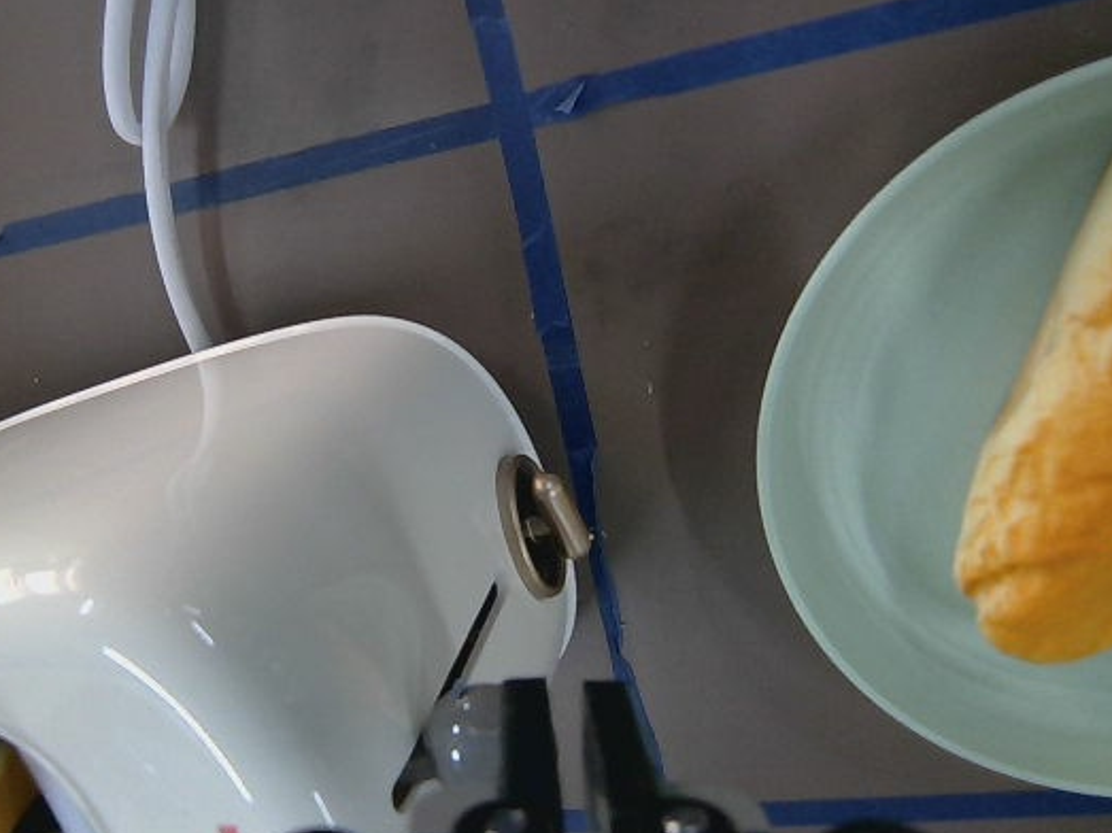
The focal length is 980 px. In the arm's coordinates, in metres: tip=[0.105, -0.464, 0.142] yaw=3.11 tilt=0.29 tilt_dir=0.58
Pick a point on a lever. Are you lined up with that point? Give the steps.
Lever: at (462, 729)
Spot straight below the gripper: (645, 457)
Error right in the image ≈ -0.020 m
Error up in the image ≈ -0.005 m
Image right, in the arm's axes = (cos(yaw), sin(yaw)) = (cos(3.11), sin(3.11)) = (-1.000, 0.032)
Image up, in the arm's axes = (-sin(yaw), cos(yaw)) = (-0.032, -1.000)
Move = error right · image right + error up · image up = -0.020 · (-1.000, 0.032) + (-0.005) · (-0.032, -1.000) = (0.020, 0.004) m
Goal = tip + move = (0.105, -0.464) + (0.020, 0.004) = (0.125, -0.460) m
Distance to move = √(0.020² + 0.004²) = 0.02040 m
Lined up (within 0.02 m)? 0.02040 ≥ 0.02, so no
